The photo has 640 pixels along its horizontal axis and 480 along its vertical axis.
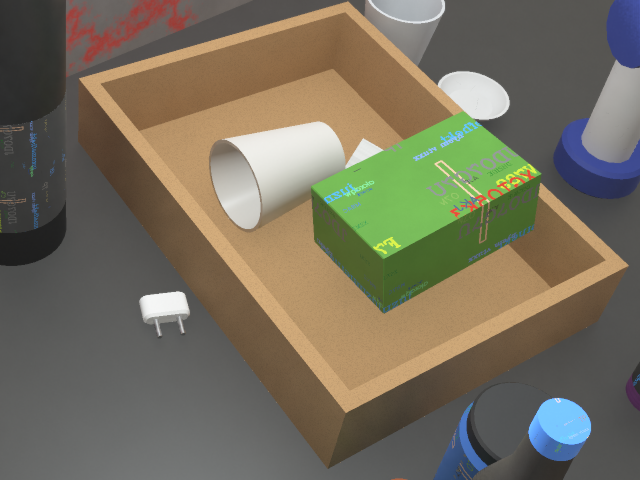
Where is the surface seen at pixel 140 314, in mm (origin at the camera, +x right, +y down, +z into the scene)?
(-146, 61, 895)

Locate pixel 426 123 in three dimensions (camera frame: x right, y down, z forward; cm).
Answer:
(10.2, -11.2, 105.6)

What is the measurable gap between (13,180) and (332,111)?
374 millimetres

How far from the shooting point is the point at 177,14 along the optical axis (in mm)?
1523

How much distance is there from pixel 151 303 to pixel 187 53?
25.8cm

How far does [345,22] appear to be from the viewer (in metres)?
1.107

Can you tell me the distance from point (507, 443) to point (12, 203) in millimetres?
417

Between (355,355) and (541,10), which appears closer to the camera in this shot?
(355,355)

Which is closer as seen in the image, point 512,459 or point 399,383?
point 512,459

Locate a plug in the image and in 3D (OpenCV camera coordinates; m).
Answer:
[165, 310], at (-0.124, 0.057, 0.885)

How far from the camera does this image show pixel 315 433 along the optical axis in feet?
2.697

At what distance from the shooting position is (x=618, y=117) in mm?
1035

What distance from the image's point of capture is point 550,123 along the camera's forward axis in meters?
1.157

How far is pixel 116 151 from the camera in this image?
3.124 ft

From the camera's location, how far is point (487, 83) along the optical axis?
1165 mm

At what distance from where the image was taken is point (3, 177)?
833mm

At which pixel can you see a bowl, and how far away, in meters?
(476,94), 1.163 meters

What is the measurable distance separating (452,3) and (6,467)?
2.500ft

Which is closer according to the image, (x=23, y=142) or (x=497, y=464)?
(x=497, y=464)
